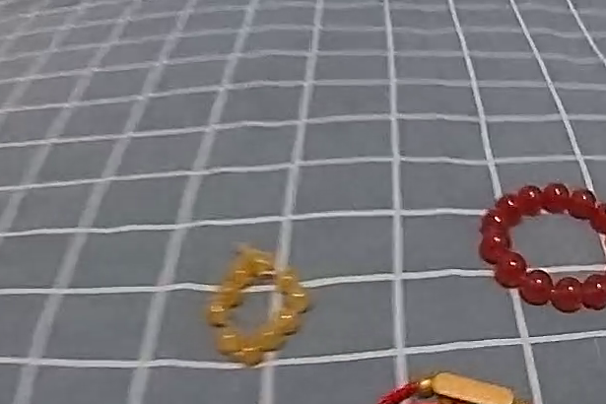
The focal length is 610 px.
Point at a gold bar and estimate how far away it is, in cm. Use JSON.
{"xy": [479, 393], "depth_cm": 21.0}
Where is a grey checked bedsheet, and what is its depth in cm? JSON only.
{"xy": [129, 46], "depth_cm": 37.4}
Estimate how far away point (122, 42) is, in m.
0.378
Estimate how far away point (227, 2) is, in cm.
41.6
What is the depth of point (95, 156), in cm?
29.9
